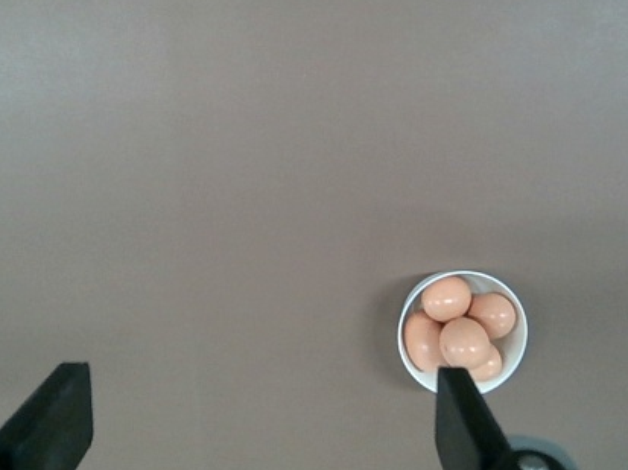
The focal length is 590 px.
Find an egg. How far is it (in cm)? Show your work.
Position in the image: (447, 298)
Opposite edges: (425, 311), (468, 289)
Size in the image = √((468 - 425)² + (311 - 289)²) = 48 px
Real size ≈ 4.4 cm
Distance from the camera = focal length × real size / size in the image = 590 × 4.4 / 48 = 54.1 cm
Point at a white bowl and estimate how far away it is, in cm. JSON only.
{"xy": [511, 346], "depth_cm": 53.4}
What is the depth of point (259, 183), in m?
0.56
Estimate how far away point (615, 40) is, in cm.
54.7
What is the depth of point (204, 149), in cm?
55.4
